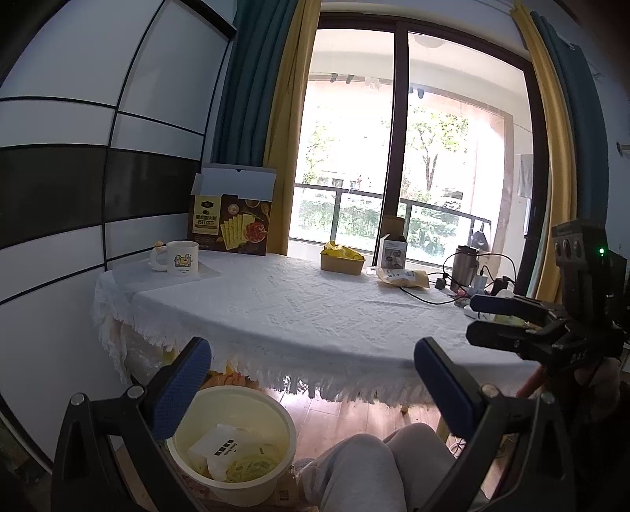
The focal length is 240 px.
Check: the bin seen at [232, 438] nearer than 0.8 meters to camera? yes
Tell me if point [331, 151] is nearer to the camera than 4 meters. yes
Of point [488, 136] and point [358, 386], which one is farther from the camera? point [488, 136]
